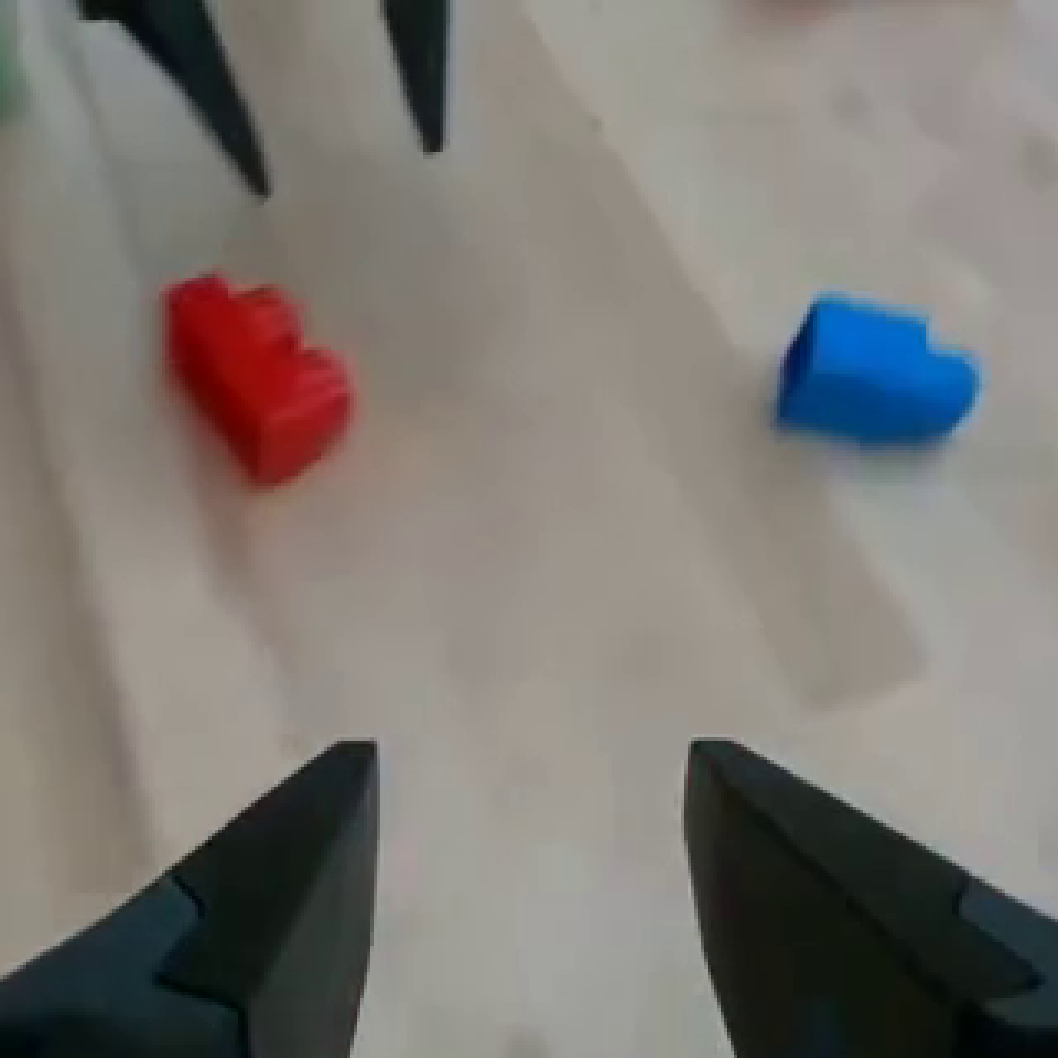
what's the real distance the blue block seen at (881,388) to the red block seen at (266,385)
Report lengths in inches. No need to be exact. 8 in
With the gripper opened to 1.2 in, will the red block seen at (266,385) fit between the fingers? no
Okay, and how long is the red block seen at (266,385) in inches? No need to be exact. 3 in
